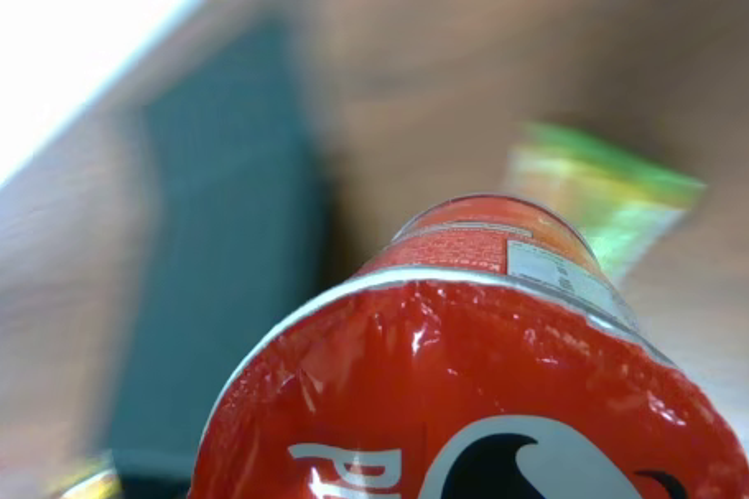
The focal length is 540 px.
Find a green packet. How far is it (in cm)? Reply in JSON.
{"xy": [621, 196], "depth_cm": 20.4}
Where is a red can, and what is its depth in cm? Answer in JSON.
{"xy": [463, 443], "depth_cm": 5.9}
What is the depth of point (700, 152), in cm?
18.7
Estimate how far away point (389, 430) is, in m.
0.060
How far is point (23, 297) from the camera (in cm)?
53.3
